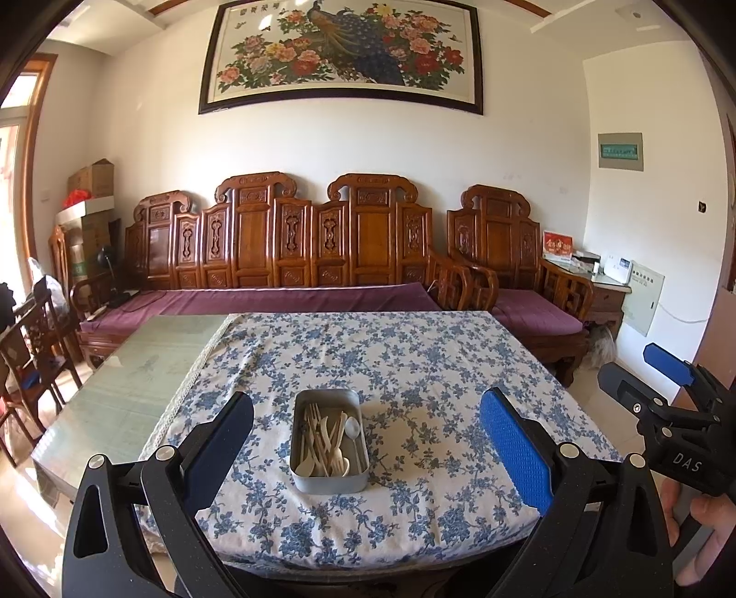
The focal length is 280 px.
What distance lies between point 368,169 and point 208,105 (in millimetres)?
1174

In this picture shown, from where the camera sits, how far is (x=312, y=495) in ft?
1.237

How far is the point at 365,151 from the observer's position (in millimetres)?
1488

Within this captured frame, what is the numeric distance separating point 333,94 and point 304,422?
5.620ft

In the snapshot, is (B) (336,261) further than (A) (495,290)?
Yes

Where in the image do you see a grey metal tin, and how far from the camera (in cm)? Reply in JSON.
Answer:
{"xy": [330, 479], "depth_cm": 36.3}

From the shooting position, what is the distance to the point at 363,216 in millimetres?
1573

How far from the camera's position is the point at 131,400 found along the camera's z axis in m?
0.498

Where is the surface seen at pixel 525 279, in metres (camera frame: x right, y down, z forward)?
(1.068, -0.224, 1.701)

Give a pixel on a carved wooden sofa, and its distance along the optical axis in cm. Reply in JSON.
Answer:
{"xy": [285, 257], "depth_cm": 158.1}

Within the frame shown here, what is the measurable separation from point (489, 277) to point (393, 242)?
2.156 ft

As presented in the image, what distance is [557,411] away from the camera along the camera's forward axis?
0.542 metres

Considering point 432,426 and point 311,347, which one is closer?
point 432,426

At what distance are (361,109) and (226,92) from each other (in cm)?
88.8

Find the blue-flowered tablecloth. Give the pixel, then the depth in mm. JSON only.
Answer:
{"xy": [414, 368], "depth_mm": 722}

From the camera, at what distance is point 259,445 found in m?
0.463

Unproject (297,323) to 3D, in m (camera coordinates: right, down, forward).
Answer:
(-0.234, 0.036, 0.924)

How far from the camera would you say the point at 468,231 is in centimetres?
163.5

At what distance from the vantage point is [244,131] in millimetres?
1359

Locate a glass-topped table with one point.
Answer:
(129, 386)

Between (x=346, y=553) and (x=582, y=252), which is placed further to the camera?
(x=582, y=252)
